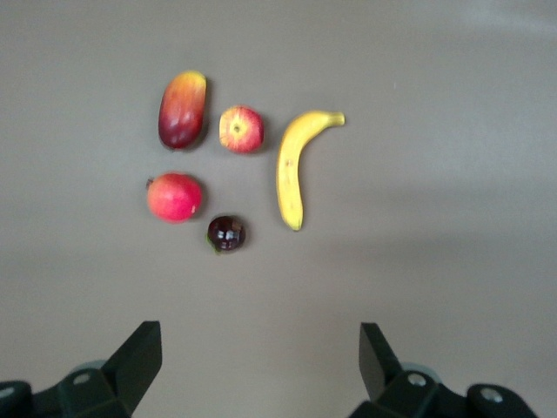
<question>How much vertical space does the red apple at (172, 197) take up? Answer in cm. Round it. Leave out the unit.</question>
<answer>7</answer>
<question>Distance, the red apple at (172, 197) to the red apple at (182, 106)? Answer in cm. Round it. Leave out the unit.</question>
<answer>13</answer>
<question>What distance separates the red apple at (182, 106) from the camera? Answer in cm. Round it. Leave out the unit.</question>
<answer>49</answer>
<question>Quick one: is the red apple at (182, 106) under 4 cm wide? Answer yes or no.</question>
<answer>no</answer>
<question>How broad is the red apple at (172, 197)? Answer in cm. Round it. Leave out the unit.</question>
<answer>8</answer>
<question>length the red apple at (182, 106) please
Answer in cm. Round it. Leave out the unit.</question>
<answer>11</answer>
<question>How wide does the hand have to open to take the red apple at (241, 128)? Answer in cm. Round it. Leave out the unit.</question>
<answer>6</answer>
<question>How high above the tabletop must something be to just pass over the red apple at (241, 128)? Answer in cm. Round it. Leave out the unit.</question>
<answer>6</answer>
